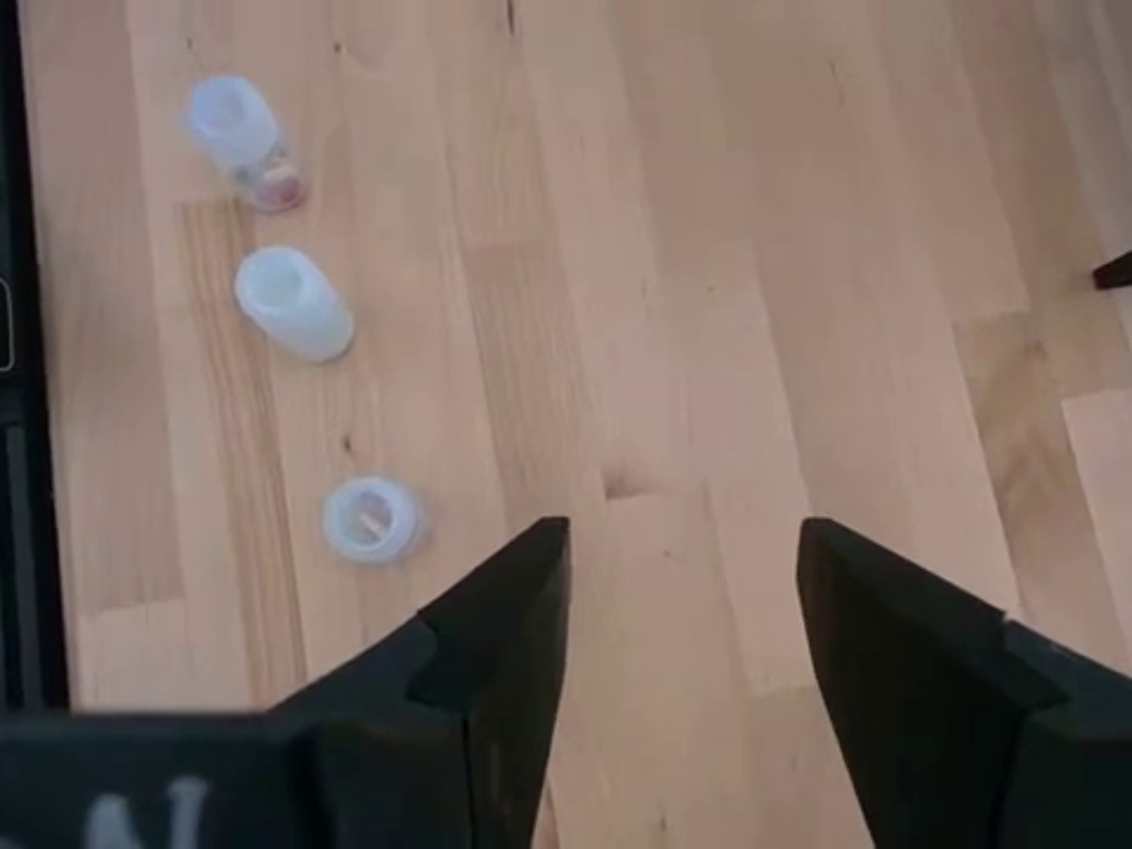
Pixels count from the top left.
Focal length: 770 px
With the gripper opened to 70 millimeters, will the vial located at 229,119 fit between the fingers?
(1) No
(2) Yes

(2)

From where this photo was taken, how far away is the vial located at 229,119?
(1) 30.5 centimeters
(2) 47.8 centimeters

(1)

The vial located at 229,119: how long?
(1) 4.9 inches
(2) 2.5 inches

(2)

